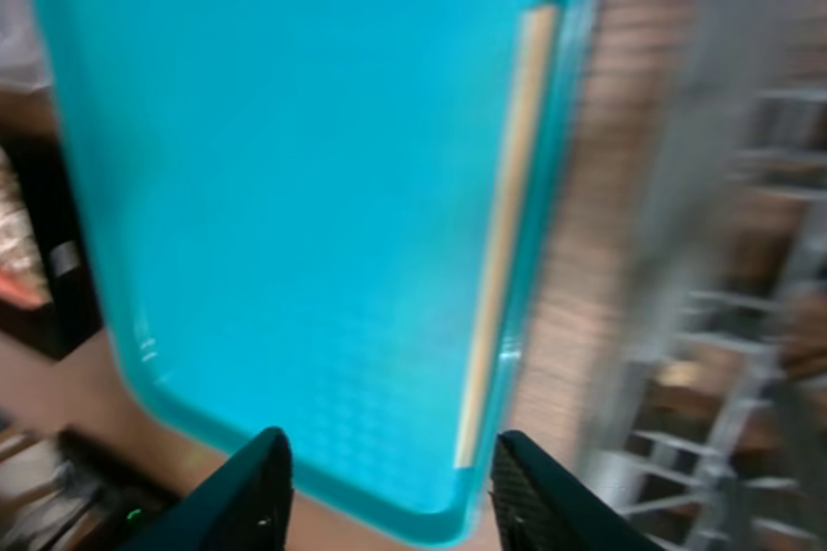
[request] What's the image-vertical offset of the teal tray at pixel (284, 124) from the gripper's line in the wrist camera?
[A] 34 millimetres up
[B] 34 millimetres down
[reply] A
[request] which way to nudge the arm for the teal tray at pixel (284, 124), left or right
[A] right
[B] left
[reply] B
[request] Given the gripper's current pointing direction, how far ahead of the fingertips is the teal tray at pixel (284, 124)?
[A] 40 millimetres
[B] 18 millimetres
[C] 193 millimetres
[D] 88 millimetres
[reply] C
